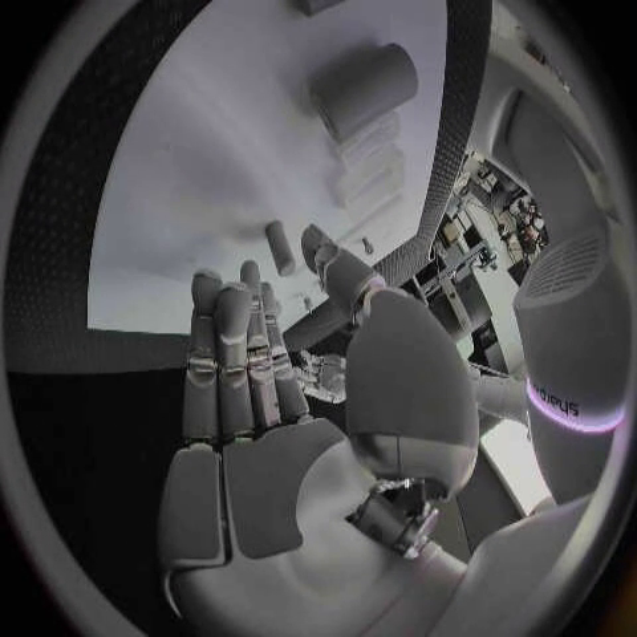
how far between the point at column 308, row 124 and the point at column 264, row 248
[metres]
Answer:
0.102 m.
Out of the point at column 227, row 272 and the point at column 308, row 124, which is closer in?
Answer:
The point at column 308, row 124.
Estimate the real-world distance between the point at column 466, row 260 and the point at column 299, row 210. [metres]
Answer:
1.531 m.
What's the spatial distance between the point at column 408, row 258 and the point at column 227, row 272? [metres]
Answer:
0.466 m.
